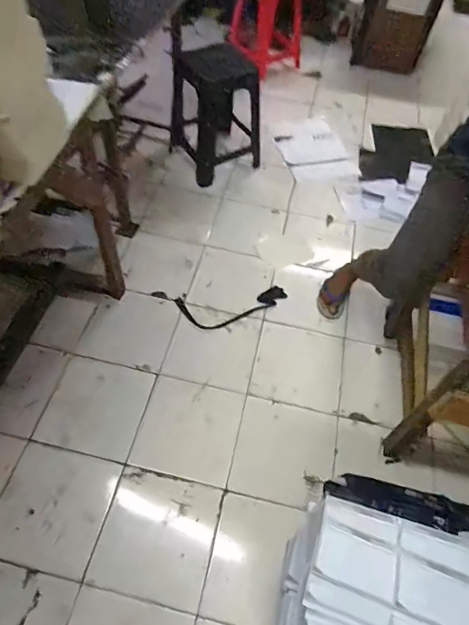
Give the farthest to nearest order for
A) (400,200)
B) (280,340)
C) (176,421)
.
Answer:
(400,200)
(280,340)
(176,421)

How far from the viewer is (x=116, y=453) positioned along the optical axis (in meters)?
1.194

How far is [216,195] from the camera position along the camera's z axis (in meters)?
1.688

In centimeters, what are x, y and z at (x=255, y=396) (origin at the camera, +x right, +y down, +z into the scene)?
(6.6, 26.2, 132.8)

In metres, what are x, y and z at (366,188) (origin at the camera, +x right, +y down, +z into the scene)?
(0.554, -0.517, 1.783)

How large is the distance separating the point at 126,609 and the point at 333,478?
1.990ft

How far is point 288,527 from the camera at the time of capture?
3.696ft

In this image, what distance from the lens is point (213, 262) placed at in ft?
5.160

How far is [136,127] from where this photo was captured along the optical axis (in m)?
1.710

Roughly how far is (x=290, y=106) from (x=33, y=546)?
6.272 feet

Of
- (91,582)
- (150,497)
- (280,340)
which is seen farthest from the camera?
(280,340)

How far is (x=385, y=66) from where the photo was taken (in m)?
2.072

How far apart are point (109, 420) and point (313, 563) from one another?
27.62 inches

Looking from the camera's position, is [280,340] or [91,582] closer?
[91,582]

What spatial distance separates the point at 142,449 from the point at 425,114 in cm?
187.8

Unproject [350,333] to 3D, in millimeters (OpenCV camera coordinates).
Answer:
(396, 71, 1455)

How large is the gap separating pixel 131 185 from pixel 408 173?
3.786 ft

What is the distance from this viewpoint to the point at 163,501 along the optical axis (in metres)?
1.144

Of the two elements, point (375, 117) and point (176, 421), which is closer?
point (176, 421)

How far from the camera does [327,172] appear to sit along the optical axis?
1817mm

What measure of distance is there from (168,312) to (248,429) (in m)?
0.472

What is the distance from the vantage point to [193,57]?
4.967 ft

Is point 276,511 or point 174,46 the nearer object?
point 276,511
